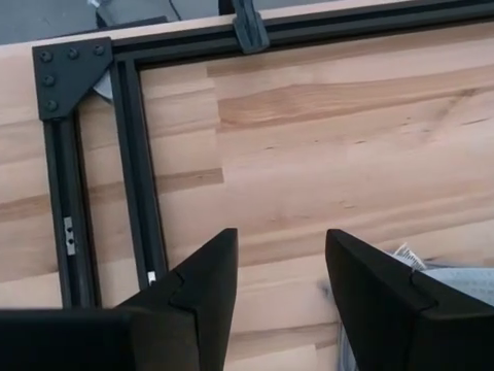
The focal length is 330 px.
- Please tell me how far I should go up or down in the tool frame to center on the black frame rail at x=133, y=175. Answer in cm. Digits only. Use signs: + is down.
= 2.2
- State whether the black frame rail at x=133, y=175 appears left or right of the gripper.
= left
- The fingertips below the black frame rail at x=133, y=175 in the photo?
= yes
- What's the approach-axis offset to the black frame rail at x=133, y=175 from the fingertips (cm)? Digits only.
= 14.3
